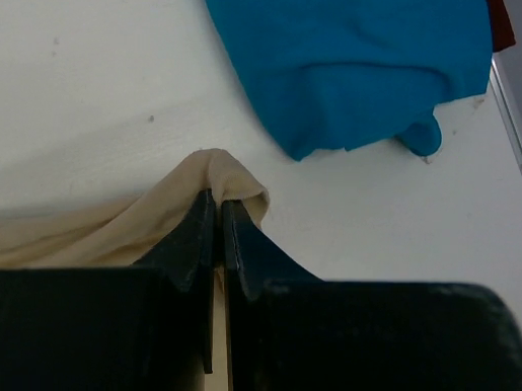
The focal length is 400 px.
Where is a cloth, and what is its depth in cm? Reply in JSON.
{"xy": [349, 10], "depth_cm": 24.2}
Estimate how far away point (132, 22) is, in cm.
28.0
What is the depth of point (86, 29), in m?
0.27
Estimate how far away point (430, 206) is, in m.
0.32
